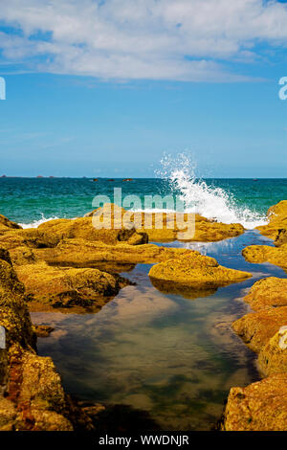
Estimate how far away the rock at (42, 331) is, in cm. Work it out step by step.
Endpoints: (34, 330), (54, 329)
Physical size ≈ 28.6 cm
Apparent size = √((54 - 34)² + (330 - 329)²) = 20 px
Focal length ≈ 400 px
Distance = focal length × physical size / apparent size = 400 × 28.6 / 20 = 572.0 cm
